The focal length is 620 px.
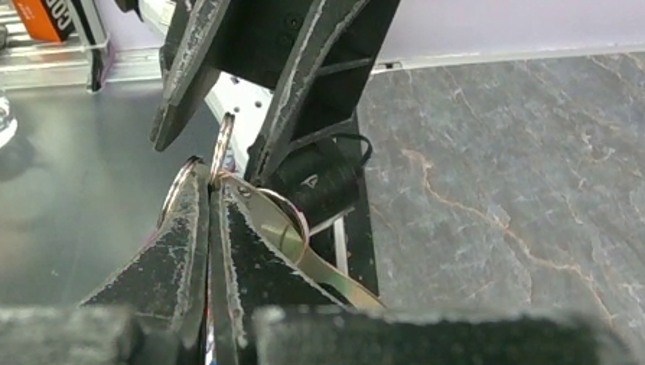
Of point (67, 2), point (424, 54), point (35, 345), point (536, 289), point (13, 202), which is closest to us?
point (35, 345)

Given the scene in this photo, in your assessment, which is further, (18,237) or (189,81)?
(18,237)

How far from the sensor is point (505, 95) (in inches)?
28.74

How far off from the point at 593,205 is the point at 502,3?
28.1cm

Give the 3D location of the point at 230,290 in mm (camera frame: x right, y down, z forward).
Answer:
(-13, 15, 85)

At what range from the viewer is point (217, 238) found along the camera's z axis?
0.354 ft

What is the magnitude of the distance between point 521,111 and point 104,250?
0.47m

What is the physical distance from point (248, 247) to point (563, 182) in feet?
1.97

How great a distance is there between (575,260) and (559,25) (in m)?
0.34

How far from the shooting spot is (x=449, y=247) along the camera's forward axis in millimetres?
610

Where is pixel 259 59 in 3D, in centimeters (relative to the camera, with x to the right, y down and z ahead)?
(-2.3, -4.4, 21.9)

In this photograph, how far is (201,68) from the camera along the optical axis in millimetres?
158

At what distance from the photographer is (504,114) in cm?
71.1

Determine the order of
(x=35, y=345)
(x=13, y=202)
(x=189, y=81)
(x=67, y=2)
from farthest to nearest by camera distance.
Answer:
1. (x=67, y=2)
2. (x=13, y=202)
3. (x=189, y=81)
4. (x=35, y=345)

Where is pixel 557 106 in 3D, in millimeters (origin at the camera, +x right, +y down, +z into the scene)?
(250, -85, 717)

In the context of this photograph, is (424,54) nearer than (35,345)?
No

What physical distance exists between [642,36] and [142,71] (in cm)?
62.8

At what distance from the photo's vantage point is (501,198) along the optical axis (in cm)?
64.3

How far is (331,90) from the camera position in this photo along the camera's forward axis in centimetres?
21.4

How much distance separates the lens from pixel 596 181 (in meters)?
0.65

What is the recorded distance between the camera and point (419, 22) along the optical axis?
2.607 ft

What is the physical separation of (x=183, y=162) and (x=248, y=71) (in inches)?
18.66

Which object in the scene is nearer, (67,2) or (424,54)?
(67,2)
